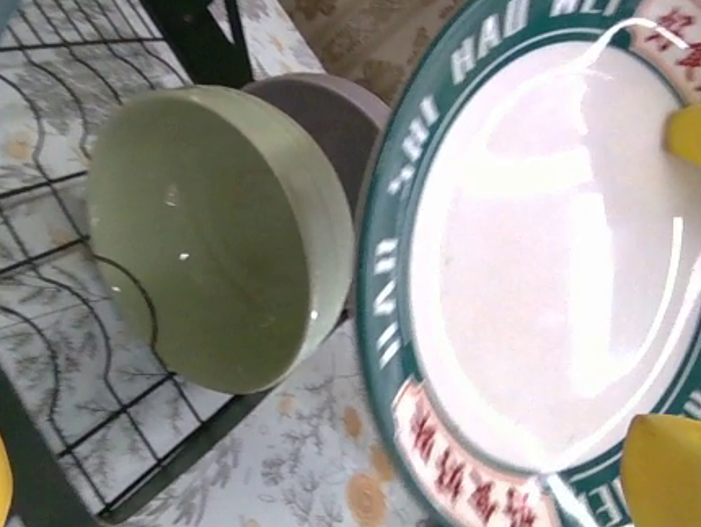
To slide the cream-green bowl at pixel (222, 234) to the horizontal centre of the photo, which way should it move, left or right?
Answer: right
After mirroring the image left-to-right, is the cream-green bowl at pixel (222, 234) on the right or left side?
Answer: right
